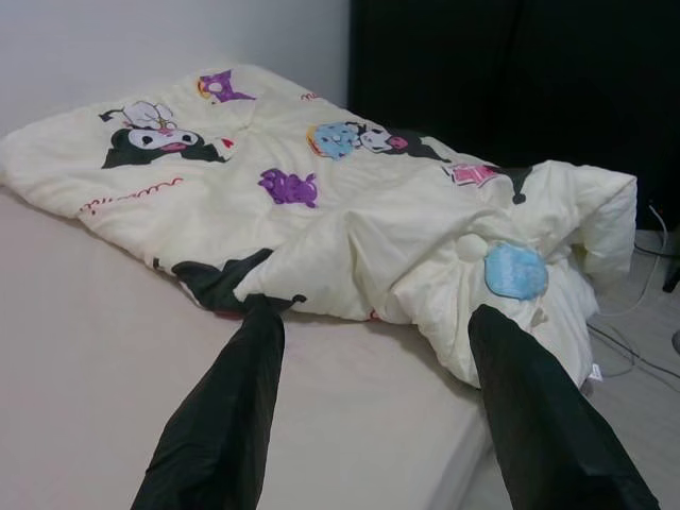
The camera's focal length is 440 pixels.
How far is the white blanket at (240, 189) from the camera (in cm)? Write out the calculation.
Real size ≈ 94.7 cm
Opposite edges: (24, 127), (591, 292)
Size in pixels = √((591 − 24)² + (292 − 127)²) = 591 px
Distance from the camera = focal length × real size / size in pixels = 440 × 94.7 / 591 = 70.5 cm
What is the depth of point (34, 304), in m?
0.54
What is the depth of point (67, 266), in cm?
59.1
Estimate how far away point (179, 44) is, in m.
0.89
